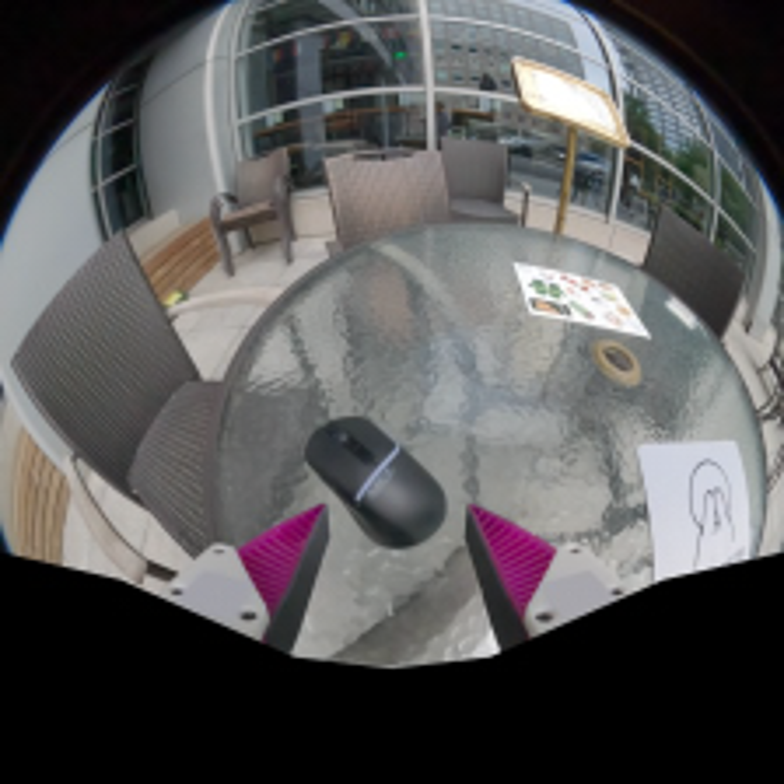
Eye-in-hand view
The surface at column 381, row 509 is 3.5 centimetres above the table.
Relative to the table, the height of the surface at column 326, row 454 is 3.5 centimetres.
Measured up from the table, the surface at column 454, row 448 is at 0.0 centimetres.
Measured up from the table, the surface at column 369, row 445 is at 4.0 centimetres.
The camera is 21.9 centimetres above the table.
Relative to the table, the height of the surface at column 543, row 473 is 0.0 centimetres.
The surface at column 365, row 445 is 4.1 centimetres above the table.
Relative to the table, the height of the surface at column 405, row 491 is 3.4 centimetres.
